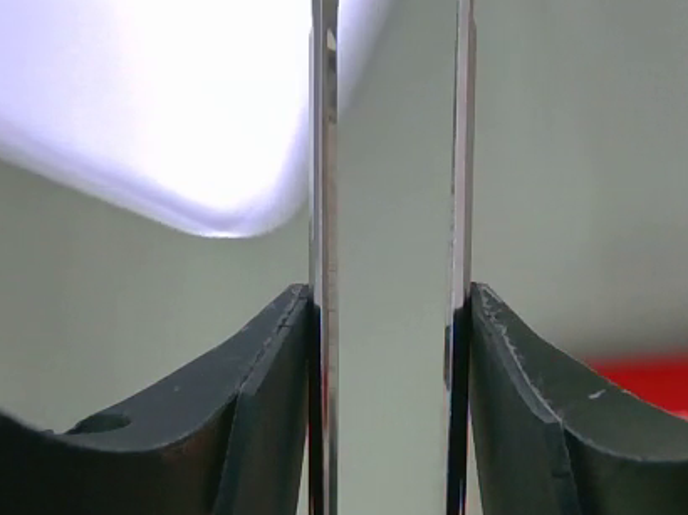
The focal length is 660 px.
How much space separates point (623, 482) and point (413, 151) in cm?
28.2

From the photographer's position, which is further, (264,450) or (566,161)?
(566,161)

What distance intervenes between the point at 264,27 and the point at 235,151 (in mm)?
61

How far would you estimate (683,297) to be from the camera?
0.326 meters

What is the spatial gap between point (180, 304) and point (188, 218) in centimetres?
4.8

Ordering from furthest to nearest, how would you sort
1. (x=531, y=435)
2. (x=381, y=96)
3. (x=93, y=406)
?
(x=93, y=406) → (x=381, y=96) → (x=531, y=435)

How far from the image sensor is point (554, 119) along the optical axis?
1.021 feet

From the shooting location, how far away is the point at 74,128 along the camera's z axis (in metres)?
0.328

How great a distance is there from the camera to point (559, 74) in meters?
0.306

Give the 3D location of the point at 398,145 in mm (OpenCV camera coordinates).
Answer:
(27, -55, 320)

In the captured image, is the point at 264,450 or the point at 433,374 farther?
the point at 433,374

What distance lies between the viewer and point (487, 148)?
317 millimetres

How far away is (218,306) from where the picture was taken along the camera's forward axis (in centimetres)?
34.5

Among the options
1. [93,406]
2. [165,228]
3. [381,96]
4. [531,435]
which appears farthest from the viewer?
[93,406]

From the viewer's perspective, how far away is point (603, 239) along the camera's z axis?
12.70 inches

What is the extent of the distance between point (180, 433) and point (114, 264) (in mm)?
294

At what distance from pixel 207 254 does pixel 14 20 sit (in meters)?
0.146

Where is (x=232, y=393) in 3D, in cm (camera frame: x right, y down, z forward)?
(-1.4, 1.8, 8.8)

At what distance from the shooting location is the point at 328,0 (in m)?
0.305

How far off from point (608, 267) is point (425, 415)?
0.401 feet

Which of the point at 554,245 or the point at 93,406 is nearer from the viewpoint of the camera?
the point at 554,245

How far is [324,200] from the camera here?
326 millimetres

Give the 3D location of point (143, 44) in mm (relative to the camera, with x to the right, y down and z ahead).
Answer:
(-97, -103, 316)
